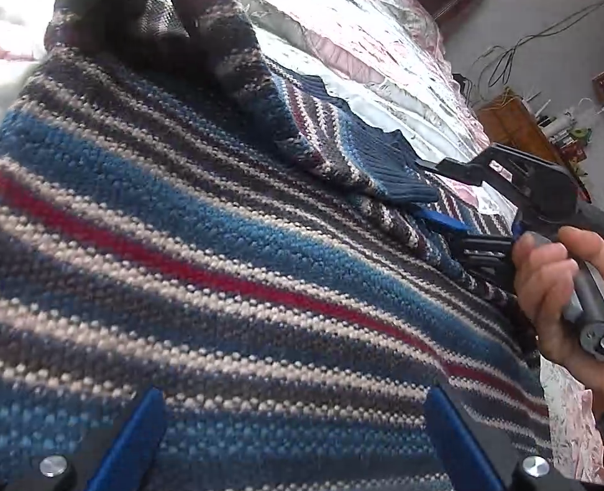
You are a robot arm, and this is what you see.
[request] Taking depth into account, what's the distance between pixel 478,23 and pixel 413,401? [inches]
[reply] Around 87.3in
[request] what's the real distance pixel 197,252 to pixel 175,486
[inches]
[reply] Around 3.7in
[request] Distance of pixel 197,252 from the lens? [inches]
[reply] Around 6.2in
